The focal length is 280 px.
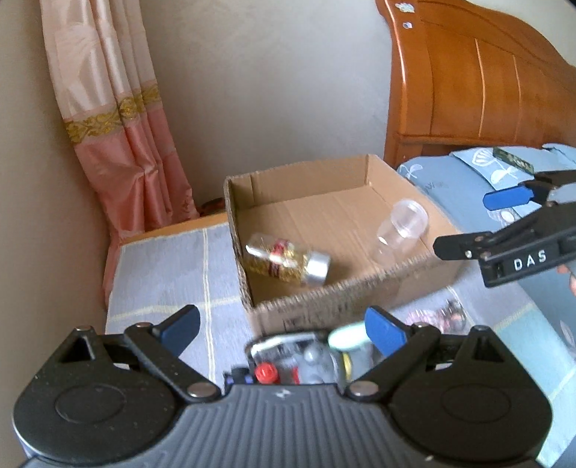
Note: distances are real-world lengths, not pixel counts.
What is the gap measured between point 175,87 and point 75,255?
1.853 ft

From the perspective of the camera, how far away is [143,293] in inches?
12.51

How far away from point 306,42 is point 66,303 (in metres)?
0.936

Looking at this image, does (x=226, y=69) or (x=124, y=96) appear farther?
(x=226, y=69)

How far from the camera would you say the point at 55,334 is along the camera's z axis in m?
0.348

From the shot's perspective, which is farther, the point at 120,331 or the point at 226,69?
the point at 226,69

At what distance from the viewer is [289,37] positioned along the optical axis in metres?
0.683

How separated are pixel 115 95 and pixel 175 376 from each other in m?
0.570

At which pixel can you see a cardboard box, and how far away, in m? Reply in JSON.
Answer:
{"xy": [360, 201], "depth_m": 0.435}

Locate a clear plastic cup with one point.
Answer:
(400, 226)

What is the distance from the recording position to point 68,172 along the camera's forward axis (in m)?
0.464

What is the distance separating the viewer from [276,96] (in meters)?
0.801

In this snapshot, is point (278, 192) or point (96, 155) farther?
point (96, 155)

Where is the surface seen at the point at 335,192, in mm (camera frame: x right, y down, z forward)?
(81, -70, 461)

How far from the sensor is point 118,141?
476mm

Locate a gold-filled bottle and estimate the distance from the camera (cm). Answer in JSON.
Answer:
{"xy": [286, 258], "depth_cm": 28.4}

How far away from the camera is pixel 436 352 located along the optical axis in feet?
0.267

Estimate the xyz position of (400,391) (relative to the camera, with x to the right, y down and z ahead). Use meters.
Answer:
(0.028, 0.038, 0.055)

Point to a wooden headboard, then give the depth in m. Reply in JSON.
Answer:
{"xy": [478, 80], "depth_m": 0.673}

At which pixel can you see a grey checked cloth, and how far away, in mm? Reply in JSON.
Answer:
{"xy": [167, 272], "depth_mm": 346}

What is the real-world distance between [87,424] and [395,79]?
3.025 ft

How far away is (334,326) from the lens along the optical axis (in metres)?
0.267
